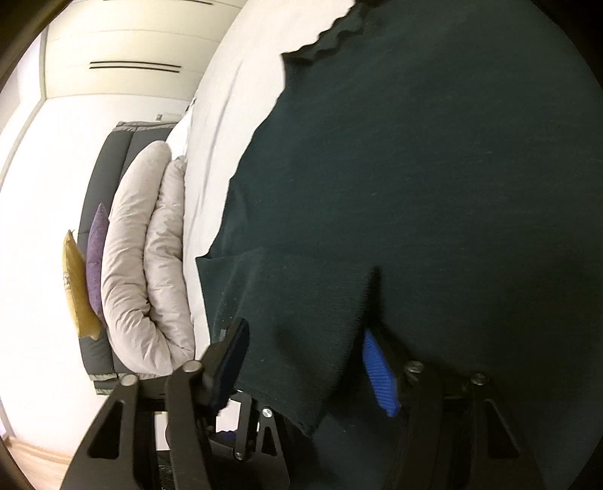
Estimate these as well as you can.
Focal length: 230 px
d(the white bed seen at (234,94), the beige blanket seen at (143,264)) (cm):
57
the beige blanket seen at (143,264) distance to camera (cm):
61
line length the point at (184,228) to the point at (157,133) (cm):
138
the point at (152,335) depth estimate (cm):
52
